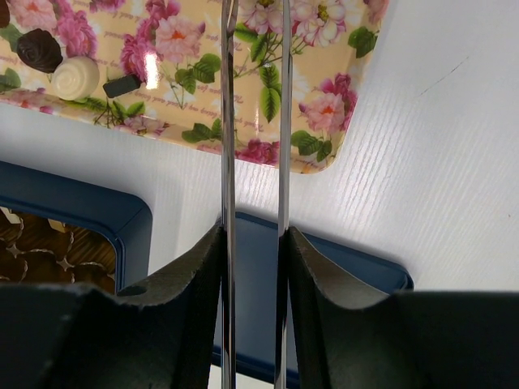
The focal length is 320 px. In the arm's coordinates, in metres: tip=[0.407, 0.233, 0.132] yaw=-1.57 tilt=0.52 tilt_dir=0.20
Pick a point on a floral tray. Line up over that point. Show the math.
Floral tray: at (160, 40)
Spot straight below the gripper: (273, 167)
Offset right in the picture ≈ -0.081 m
Offset up in the picture ≈ 0.091 m
Picture right, in the arm's axes = (cos(yaw), sin(yaw)) = (cos(-1.57), sin(-1.57)) = (0.001, -1.000)
Picture up, in the arm's axes = (-sin(yaw), cos(yaw)) = (1.000, 0.001)
Move = offset right × picture right + offset up × picture up = -0.081 × (0.001, -1.000) + 0.091 × (1.000, 0.001) = (0.091, 0.081) m
New position = tip + move = (0.407, 0.233) + (0.091, 0.081) = (0.498, 0.314) m
Length of the move = √(0.091² + 0.081²) = 0.122 m
Lined up to begin with (within 0.02 m)? 0.122 ≥ 0.02, so no
